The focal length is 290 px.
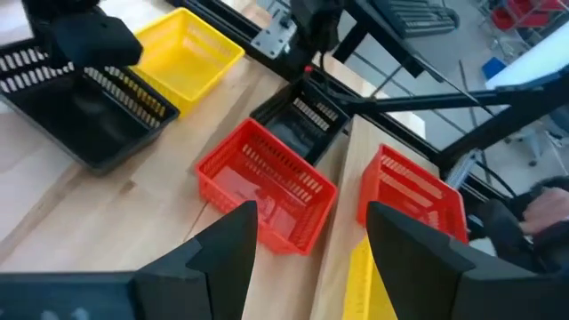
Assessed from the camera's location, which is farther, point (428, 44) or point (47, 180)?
point (428, 44)

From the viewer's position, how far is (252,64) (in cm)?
52.5

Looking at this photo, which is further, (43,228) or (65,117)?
(65,117)

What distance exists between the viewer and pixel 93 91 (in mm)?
350

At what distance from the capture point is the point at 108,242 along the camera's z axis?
0.909ft

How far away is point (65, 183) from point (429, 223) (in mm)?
470

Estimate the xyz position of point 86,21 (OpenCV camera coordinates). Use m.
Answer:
(-0.165, -0.116, 0.234)

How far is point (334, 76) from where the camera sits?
0.625 meters

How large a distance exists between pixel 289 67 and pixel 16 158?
0.405 metres

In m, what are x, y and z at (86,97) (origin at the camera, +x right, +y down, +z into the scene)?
(-0.240, -0.078, 0.342)

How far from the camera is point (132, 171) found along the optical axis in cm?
32.4

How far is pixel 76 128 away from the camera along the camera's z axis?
12.52 inches

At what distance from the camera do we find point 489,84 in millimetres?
3891

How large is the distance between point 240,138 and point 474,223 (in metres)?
0.577

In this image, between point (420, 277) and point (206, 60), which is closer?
point (420, 277)

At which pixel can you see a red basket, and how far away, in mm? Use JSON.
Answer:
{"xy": [265, 185], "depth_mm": 397}

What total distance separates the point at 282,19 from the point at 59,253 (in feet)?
1.814

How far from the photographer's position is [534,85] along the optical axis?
44.2 centimetres
